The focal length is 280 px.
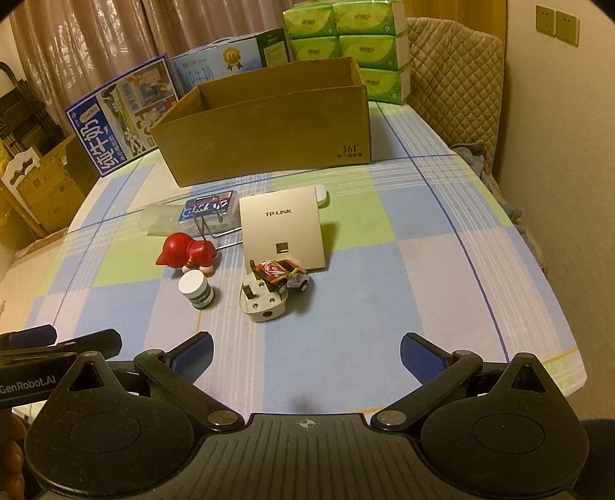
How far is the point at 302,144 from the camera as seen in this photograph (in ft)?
1.283

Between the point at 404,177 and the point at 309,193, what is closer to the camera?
the point at 309,193

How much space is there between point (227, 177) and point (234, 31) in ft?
4.058

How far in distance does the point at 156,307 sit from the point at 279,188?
238mm

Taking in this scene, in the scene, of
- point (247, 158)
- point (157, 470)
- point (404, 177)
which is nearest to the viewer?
point (157, 470)

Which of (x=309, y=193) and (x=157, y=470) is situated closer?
(x=157, y=470)

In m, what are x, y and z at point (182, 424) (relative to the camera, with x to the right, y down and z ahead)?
(-0.027, 0.035, 0.051)

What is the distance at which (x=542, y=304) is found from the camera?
223mm

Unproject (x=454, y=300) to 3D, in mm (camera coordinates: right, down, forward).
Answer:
(141, 33, 252)

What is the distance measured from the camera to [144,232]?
40.6 centimetres

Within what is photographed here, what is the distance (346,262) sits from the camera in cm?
30.4

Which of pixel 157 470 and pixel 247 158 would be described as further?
pixel 247 158

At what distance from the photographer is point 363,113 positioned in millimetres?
343

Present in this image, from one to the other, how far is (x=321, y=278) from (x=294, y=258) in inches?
1.35

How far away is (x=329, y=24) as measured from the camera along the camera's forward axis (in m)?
0.450

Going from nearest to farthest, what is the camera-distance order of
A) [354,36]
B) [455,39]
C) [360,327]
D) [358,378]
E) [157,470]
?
1. [157,470]
2. [358,378]
3. [360,327]
4. [354,36]
5. [455,39]

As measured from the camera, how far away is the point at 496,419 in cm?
4.8

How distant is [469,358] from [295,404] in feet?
0.570

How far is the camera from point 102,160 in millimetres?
552

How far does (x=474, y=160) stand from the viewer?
0.737 meters

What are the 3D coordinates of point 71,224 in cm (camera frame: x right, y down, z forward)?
(-53.6, -9.4, 48.5)

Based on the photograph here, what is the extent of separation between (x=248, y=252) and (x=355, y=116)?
23.1 cm

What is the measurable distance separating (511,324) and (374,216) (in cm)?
20.1
